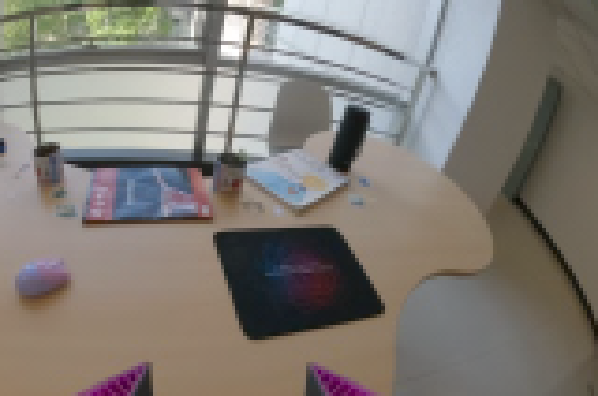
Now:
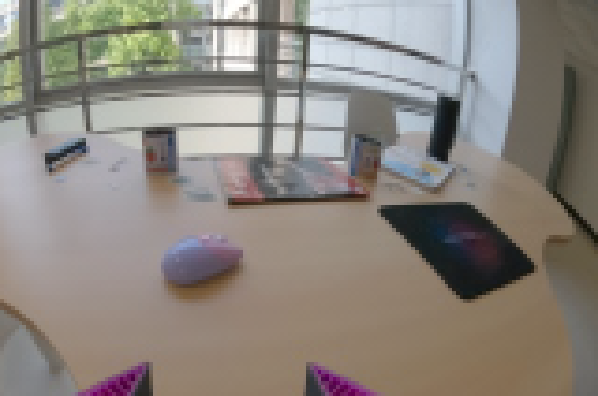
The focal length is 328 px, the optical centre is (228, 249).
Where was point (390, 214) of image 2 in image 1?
[222, 241]
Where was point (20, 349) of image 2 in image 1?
out of view
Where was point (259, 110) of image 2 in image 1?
[199, 88]
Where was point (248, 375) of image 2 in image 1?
[45, 369]
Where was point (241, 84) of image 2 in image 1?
[184, 62]
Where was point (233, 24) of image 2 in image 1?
[180, 4]
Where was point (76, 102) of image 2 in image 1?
[26, 75]
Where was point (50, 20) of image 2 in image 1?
out of view
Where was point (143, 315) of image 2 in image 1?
out of view
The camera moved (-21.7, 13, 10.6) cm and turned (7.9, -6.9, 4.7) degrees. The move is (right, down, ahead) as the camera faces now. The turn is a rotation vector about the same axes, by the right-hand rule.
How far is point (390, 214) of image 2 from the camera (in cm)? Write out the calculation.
Match in image 1: (222, 241)
Lens distortion: too large to triangulate
Estimated depth ≈ 53.3 cm
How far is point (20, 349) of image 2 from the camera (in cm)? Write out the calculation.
Match in image 1: out of view, so can't triangulate
Estimated depth ≈ 107.0 cm
